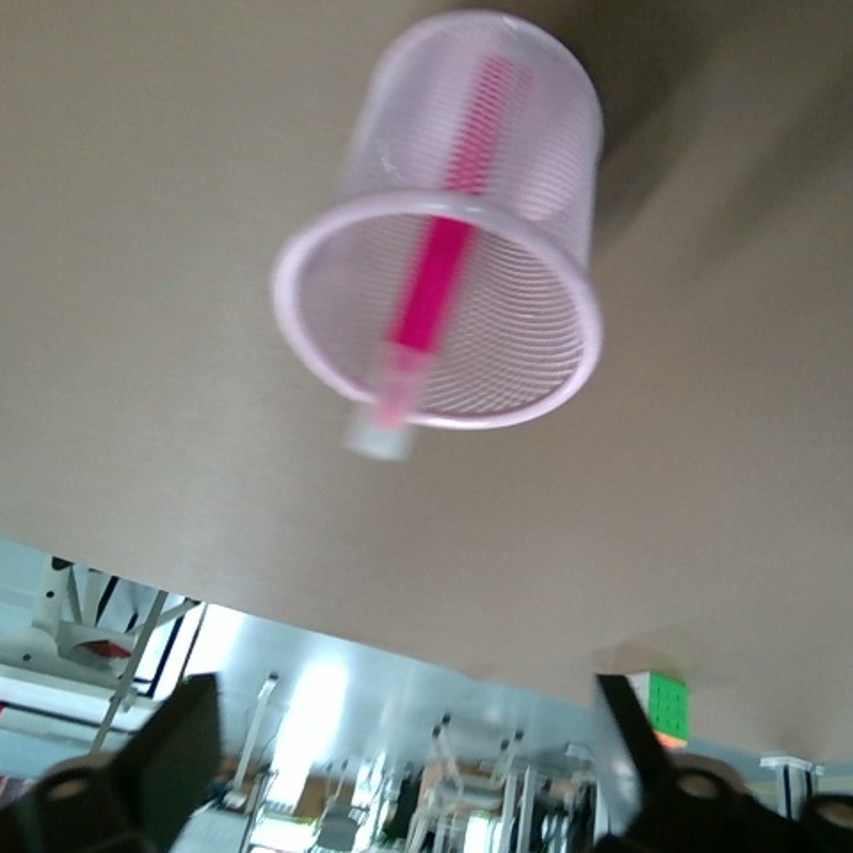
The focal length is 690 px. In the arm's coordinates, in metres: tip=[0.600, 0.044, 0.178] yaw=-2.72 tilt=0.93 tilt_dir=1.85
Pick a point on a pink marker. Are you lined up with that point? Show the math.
Pink marker: at (434, 301)
Where the gripper would land if it went straight down: (483, 324)
Gap right in the picture ≈ -0.013 m
Gap up in the picture ≈ 0.021 m
Picture right, in the arm's axes = (cos(yaw), sin(yaw)) = (cos(-2.72), sin(-2.72)) = (-0.912, -0.409)
Picture up, in the arm's axes = (-sin(yaw), cos(yaw)) = (0.409, -0.912)
Move = gap right * picture right + gap up * picture up = -0.013 * (-0.912, -0.409) + 0.021 * (0.409, -0.912) = (0.020, -0.014) m
Goal = tip + move = (0.600, 0.044) + (0.020, -0.014) = (0.620, 0.030) m
Length of the move = sqrt(0.020^2 + (-0.014)^2) = 0.024 m
Lined up (within 0.02 m)? 0.024 >= 0.02, so no
